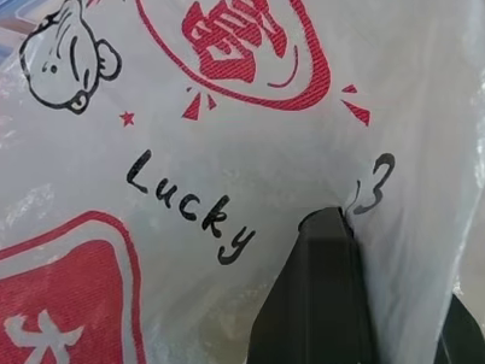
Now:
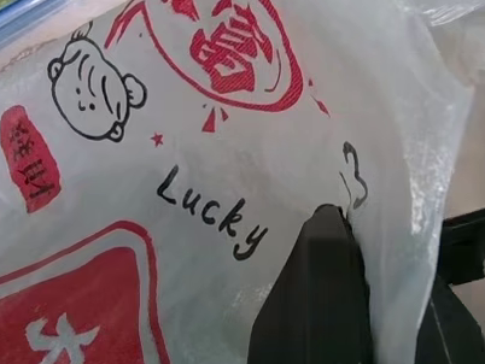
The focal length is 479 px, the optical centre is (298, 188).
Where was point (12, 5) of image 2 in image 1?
out of view
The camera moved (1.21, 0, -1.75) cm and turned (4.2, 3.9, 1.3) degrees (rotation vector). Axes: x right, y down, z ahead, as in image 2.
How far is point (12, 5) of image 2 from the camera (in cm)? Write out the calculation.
In image 1: out of view, so can't triangulate
Depth by eye ≈ 33.8 cm
